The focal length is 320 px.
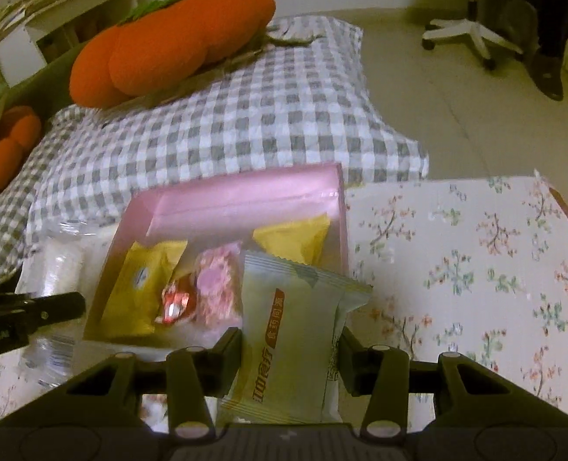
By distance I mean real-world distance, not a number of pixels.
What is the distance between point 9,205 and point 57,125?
0.266m

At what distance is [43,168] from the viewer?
20.17 inches

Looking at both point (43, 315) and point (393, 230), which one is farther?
point (393, 230)

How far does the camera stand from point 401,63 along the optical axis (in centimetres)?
128.7

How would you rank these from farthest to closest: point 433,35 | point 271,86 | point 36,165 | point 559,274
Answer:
1. point 433,35
2. point 36,165
3. point 271,86
4. point 559,274

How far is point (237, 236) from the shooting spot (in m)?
0.354

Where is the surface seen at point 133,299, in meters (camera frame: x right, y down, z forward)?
(-0.143, 0.063, 0.280)

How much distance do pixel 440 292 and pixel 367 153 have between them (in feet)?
0.575

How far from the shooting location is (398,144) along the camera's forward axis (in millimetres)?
362

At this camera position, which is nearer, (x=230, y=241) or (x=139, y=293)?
(x=139, y=293)

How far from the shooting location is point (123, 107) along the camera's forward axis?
46.6 cm

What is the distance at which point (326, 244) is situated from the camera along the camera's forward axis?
322mm

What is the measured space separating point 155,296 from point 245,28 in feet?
1.290

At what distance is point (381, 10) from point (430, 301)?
212.1 centimetres

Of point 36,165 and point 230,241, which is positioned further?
point 36,165

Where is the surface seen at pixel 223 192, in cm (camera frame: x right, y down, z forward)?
(-7.1, -4.5, 37.7)

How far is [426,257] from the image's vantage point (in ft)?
0.955

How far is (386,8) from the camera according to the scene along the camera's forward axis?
5.467 ft

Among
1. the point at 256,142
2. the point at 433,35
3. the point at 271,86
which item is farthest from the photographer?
the point at 433,35

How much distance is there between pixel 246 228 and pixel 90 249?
0.239 meters

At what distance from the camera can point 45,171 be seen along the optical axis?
51.0cm

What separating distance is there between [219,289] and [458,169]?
822mm

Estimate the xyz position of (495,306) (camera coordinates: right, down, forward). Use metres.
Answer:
(0.193, 0.065, 0.244)
